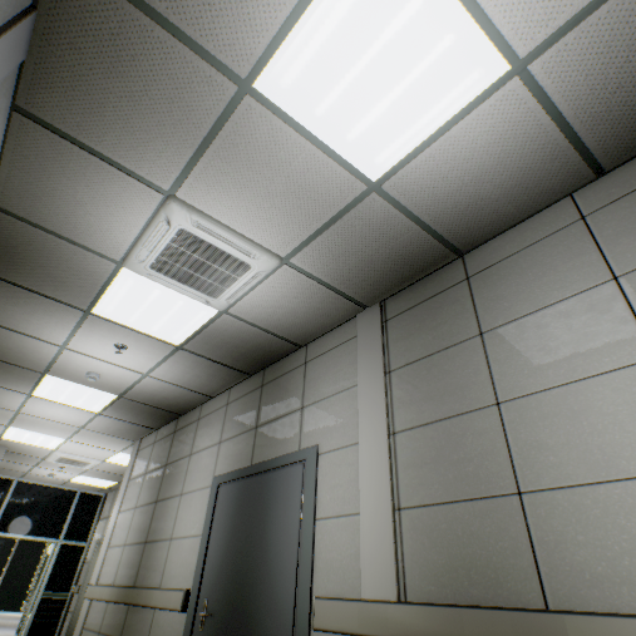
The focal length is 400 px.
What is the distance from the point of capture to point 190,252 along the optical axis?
3141 millimetres

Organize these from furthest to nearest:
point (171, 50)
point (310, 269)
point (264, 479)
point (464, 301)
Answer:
1. point (264, 479)
2. point (310, 269)
3. point (464, 301)
4. point (171, 50)

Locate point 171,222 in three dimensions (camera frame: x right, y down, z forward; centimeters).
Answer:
(-108, -71, 288)

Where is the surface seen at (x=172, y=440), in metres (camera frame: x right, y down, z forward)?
(-2.25, 1.86, 6.32)

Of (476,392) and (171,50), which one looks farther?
(476,392)

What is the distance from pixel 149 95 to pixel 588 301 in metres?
2.72

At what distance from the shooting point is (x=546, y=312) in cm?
244

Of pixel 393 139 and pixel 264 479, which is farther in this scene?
pixel 264 479

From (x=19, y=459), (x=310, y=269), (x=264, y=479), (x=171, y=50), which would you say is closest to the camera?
(x=171, y=50)

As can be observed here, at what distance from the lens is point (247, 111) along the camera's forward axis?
220 centimetres

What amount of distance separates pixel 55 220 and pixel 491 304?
326 centimetres

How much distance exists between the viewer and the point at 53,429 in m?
7.33

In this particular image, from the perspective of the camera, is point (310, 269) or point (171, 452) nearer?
point (310, 269)

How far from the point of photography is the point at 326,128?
227 cm

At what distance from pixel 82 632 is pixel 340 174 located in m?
7.29

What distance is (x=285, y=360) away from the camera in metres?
4.62

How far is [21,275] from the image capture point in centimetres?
358

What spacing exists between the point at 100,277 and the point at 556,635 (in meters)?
3.83

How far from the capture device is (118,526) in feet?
21.8

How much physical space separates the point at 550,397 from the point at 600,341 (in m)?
0.39

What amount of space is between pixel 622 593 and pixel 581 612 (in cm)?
18

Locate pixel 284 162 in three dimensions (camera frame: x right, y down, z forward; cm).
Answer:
(-22, -100, 247)

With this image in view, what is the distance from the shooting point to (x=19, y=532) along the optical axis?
1063 cm
